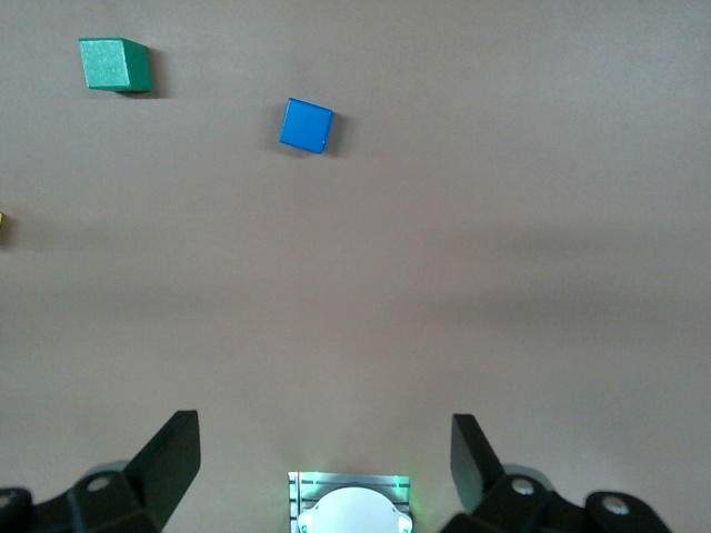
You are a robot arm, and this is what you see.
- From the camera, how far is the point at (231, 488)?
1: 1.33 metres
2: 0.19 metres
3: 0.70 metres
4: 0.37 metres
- 3
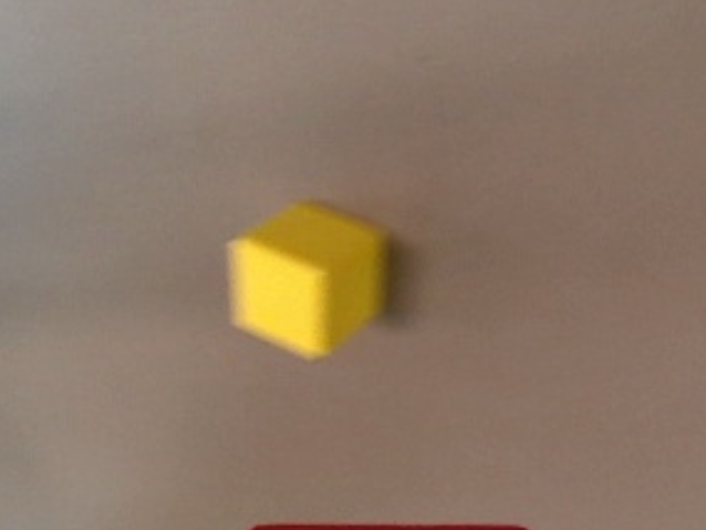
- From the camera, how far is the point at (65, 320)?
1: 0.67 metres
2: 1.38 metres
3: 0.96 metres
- 1
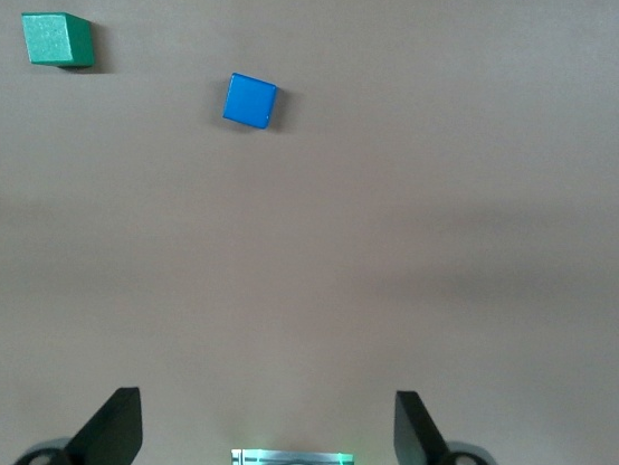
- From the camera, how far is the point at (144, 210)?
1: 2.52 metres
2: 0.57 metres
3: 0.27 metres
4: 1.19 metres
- 2
